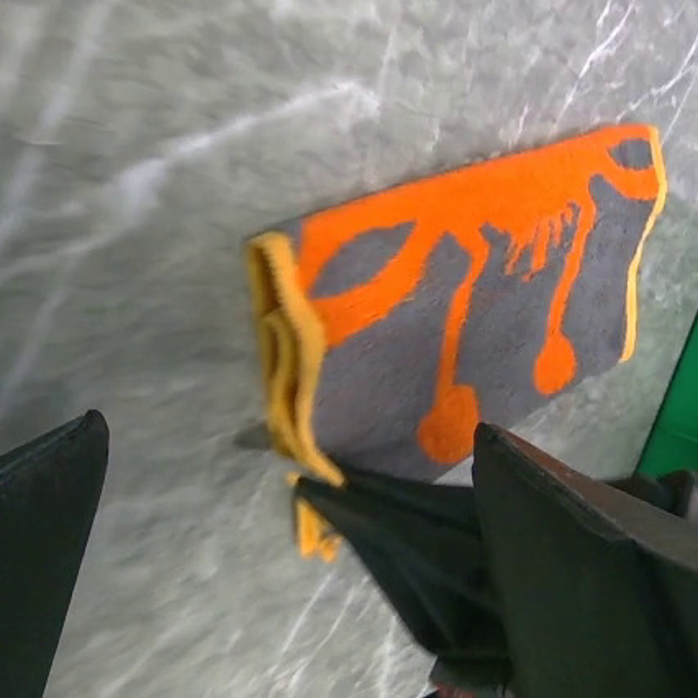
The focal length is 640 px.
<question>left or right to line up w/ the towel seen at (425, 308)?</question>
<answer>Pretty sure it's right.</answer>
<question>What's the lateral misalignment of the orange edge strip seen at (651, 131) relative to the jaws?</question>
<answer>My estimate is 184 mm right.</answer>
<question>Please estimate how far the towel seen at (425, 308) lies ahead of the gripper tips along its pointing axis.</question>
<answer>Something like 88 mm.</answer>
